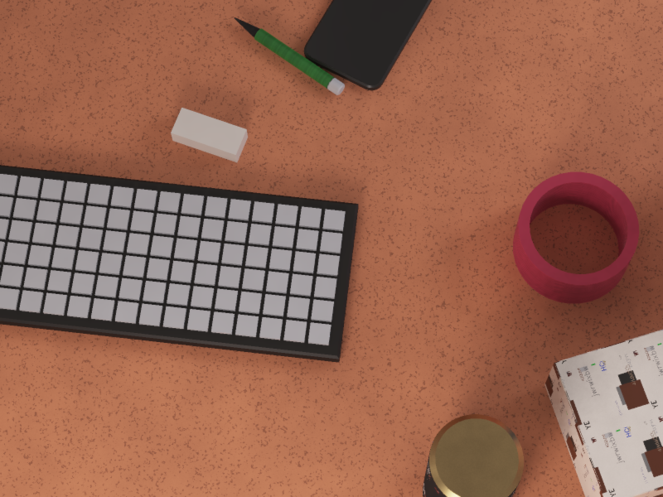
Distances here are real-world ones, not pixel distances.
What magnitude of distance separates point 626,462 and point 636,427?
0.091ft

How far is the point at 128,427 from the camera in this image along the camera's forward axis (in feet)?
4.278

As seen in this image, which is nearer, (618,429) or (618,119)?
(618,429)

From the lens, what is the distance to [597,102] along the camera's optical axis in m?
1.390

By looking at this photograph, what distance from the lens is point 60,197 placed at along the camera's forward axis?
1.349 meters

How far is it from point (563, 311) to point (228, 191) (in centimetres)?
28.4

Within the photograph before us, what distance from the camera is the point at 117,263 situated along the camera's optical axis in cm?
133.0

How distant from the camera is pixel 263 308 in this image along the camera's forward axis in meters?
1.317

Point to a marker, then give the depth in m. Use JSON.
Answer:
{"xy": [293, 58], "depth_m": 1.395}

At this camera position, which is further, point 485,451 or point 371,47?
point 371,47

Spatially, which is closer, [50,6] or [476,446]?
[476,446]

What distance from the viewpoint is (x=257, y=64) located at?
140.5cm

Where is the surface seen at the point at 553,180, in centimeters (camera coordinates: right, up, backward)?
(17.3, 5.3, -131.6)

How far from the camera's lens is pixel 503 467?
3.827ft

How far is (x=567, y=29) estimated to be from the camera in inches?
55.61

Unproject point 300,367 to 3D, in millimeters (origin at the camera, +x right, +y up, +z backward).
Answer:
(-24, -93, -1318)

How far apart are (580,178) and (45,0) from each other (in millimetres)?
477

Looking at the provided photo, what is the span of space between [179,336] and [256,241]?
0.098 meters
